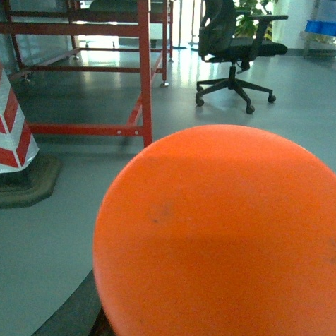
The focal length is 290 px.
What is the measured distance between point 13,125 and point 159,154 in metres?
1.126

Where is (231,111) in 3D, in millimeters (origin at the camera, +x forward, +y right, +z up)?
(1986, 440, 400)

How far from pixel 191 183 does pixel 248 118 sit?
189.3cm

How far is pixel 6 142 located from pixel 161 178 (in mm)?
1106

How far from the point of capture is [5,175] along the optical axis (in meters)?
1.056

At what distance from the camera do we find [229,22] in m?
1.772

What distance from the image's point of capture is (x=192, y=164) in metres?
0.074

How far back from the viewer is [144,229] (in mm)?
67

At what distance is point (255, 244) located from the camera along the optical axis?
63 millimetres

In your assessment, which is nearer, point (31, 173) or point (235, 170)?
point (235, 170)

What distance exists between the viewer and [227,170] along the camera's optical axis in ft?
0.235

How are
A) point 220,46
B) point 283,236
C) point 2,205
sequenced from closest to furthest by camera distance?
point 283,236 < point 2,205 < point 220,46

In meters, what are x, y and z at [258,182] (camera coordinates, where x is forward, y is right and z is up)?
(0.070, 0.022, -0.004)

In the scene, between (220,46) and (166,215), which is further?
(220,46)

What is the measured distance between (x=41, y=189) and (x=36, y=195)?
33 mm

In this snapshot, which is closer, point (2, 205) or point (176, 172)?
point (176, 172)

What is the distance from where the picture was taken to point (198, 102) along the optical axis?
2055 mm

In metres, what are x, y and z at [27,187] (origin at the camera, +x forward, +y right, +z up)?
(1.085, -0.530, -0.073)

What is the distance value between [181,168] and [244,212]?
0.019 meters

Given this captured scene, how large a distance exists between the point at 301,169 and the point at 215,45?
6.362 ft

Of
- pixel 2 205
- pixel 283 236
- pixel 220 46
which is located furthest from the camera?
pixel 220 46

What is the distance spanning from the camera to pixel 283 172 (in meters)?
0.071

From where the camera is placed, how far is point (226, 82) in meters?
2.099
